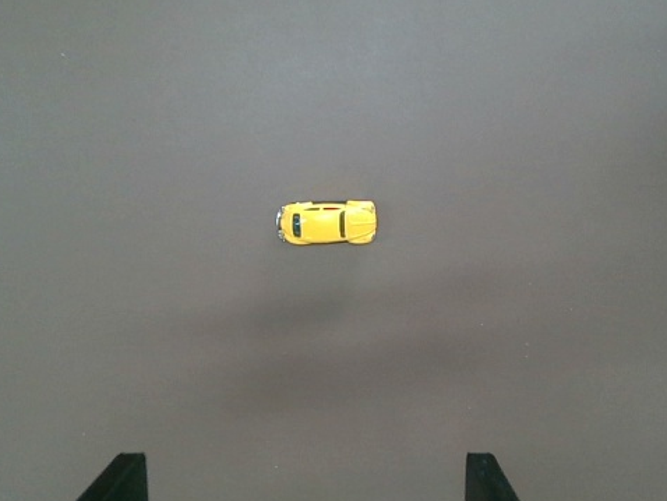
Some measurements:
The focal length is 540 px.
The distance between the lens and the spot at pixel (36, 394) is 661 mm.
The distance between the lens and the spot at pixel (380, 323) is 638 mm.
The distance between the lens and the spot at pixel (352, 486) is 677 mm.
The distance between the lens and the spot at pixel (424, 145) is 601 mm.
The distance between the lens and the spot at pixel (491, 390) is 651 mm.
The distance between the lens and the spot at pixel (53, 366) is 654 mm.
